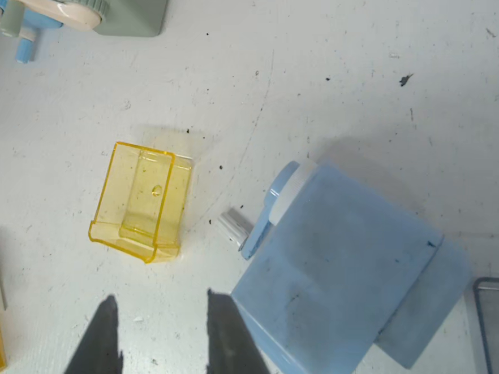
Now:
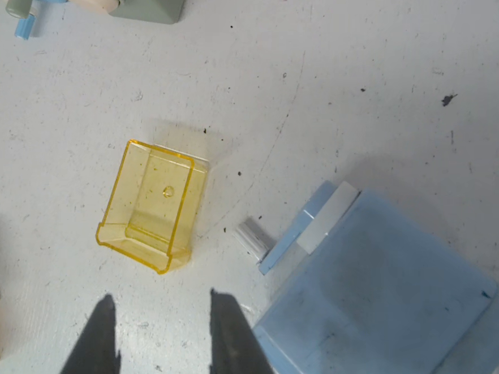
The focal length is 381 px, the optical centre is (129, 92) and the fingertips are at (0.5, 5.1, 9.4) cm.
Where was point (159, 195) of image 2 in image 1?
[148, 195]
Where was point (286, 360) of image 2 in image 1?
[257, 325]
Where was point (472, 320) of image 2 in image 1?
[420, 269]
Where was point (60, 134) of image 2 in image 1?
[57, 146]
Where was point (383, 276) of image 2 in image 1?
[339, 237]
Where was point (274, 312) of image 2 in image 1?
[244, 281]
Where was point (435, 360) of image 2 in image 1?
[390, 310]
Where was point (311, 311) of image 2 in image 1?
[277, 276]
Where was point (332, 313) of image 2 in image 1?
[296, 277]
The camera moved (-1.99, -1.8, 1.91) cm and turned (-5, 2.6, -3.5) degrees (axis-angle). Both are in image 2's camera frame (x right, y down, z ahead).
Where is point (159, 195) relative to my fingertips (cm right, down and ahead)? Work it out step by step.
In image 1: (148, 195)
Lens distortion: small
With the camera's turn undone = (148, 195) rotated by (5, -2.6, 3.5) degrees = (125, 160)
Disparity in y = 160 - 195 = -35 px
Pixels from centre = 160 - 92 = 68 px
Depth = (focal length × move down - pixels from centre × move ahead) / disparity = (381 × (-1.8) - 68 × 1.91) / (-35) = (-685.8 - 129.88) / (-35) = -815.68 / (-35) = 23.3 cm
Right of the camera ≈ 1.8 cm
Down from the camera ≈ 5.9 cm
From the fingertips = (right, down, depth) - fingertips = (1.8, 5.9, 23.3) - (0.5, 5.1, 9.4) = (1.3, 0.8, 13.9) cm
Between the fingers? no
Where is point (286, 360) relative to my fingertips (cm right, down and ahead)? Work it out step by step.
In image 1: (257, 325)
Lens distortion: small
With the camera's turn undone = (257, 325) rotated by (5, -2.6, 3.5) degrees = (220, 285)
Disparity in y = 285 - 360 = -75 px
Pixels from centre = 285 - 92 = 193 px
Depth = (focal length × move down - pixels from centre × move ahead) / disparity = (381 × (-1.8) - 193 × 1.91) / (-75) = (-685.8 - 368.63) / (-75) = -1054.43 / (-75) = 14.1 cm
Right of the camera ≈ 5.8 cm
Down from the camera ≈ 9.3 cm
From the fingertips = (right, down, depth) - fingertips = (5.8, 9.3, 14.1) - (0.5, 5.1, 9.4) = (5.3, 4.2, 4.7) cm
Between the fingers? no
